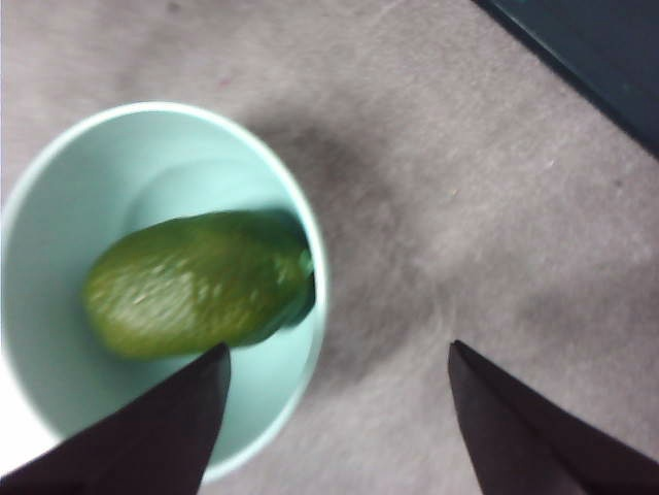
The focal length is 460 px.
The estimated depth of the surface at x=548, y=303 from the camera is 17.2 centimeters.
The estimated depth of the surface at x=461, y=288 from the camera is 17.9 centimeters.
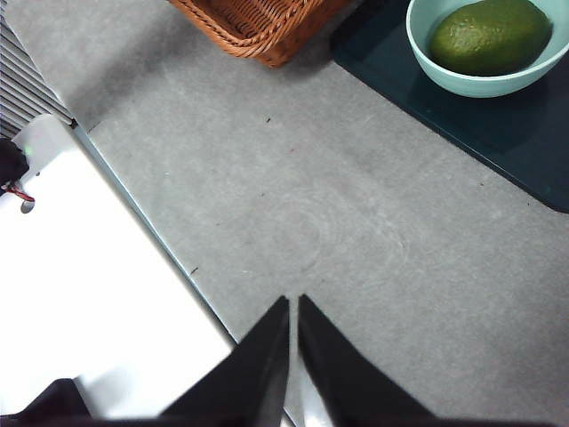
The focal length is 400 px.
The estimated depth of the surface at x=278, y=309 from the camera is 11.1 centimeters.
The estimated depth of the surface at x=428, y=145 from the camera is 33.2 centimeters.
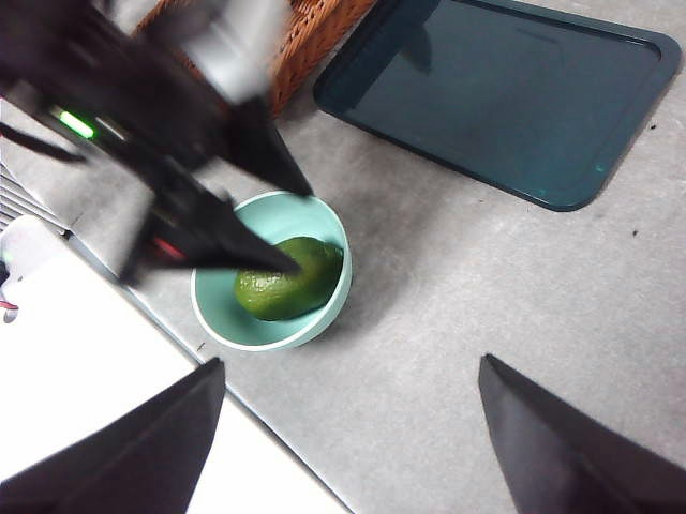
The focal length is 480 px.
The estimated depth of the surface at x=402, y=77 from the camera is 43.1 centimeters.
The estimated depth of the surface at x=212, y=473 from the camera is 34.6 centimeters.
